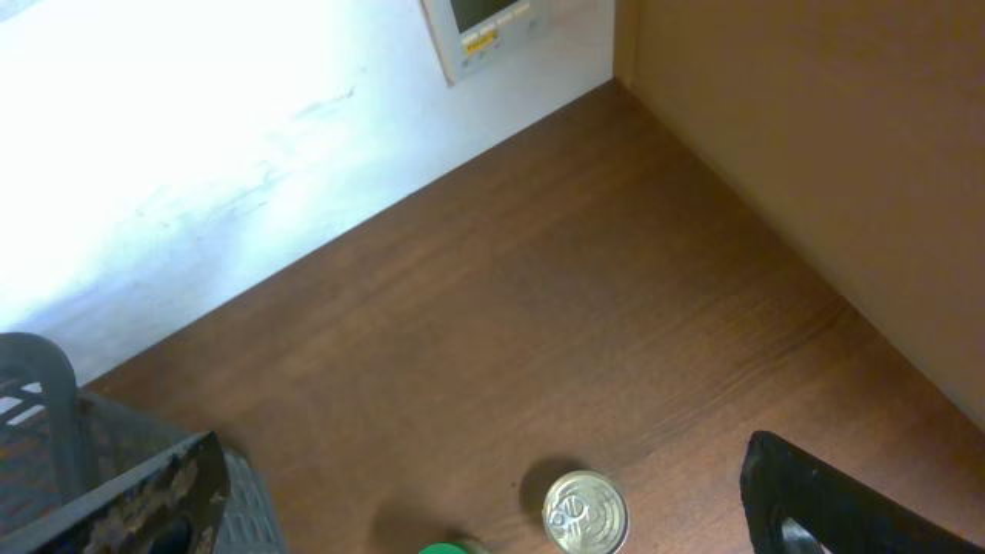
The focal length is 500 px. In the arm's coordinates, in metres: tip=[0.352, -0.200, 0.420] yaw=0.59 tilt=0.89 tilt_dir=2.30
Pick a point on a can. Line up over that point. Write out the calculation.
Can: at (587, 513)
Spot straight below the gripper: (561, 506)
Error right in the picture ≈ 0.023 m
Error up in the picture ≈ -0.006 m
Picture right, in the arm's axes = (cos(yaw), sin(yaw)) = (cos(0.59), sin(0.59)) = (0.831, 0.556)
Picture up, in the arm's axes = (-sin(yaw), cos(yaw)) = (-0.556, 0.831)
Move = error right × picture right + error up × picture up = 0.023 × (0.831, 0.556) + (-0.006) × (-0.556, 0.831) = (0.022, 0.008) m
Target = tip + move = (0.352, -0.200) + (0.022, 0.008) = (0.374, -0.192) m
Distance to move = √(0.022² + 0.008²) = 0.023 m
Lined up to begin with (within 0.02 m)? 0.023 ≥ 0.02, so no
